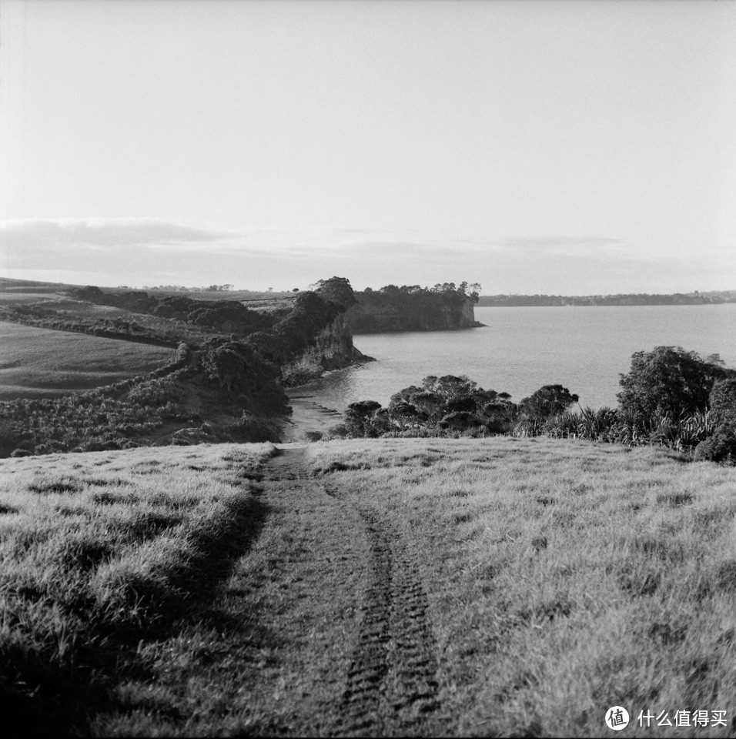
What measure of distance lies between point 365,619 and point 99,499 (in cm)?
695

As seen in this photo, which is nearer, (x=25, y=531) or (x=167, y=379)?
(x=25, y=531)

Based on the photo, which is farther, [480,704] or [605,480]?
[605,480]

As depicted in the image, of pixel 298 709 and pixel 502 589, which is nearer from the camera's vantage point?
pixel 298 709

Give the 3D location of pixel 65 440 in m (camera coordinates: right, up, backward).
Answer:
(-25.24, -5.95, -46.19)

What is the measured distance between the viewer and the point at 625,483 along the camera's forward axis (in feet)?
43.8

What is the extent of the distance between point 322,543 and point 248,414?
5451cm

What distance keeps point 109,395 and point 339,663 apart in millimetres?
60152

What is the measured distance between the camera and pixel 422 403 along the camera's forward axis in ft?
189

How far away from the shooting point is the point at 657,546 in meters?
7.12

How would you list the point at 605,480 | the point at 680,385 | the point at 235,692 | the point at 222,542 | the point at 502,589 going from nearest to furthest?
the point at 235,692 → the point at 502,589 → the point at 222,542 → the point at 605,480 → the point at 680,385

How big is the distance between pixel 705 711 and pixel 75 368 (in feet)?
234

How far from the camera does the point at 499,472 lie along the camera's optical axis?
15.8m

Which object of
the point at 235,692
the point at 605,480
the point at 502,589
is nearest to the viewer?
the point at 235,692

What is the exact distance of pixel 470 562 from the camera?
305 inches

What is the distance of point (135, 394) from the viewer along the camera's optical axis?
192 feet

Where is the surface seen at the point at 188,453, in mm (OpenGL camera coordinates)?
(-7397, -3469, -22750)

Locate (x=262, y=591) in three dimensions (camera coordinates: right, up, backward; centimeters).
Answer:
(-134, -280, -698)

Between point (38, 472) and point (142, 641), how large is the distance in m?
13.4

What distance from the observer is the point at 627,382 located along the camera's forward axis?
1594 inches

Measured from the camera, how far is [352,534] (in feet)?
31.6

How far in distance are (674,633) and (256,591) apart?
464cm

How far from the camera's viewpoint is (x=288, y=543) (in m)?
9.18
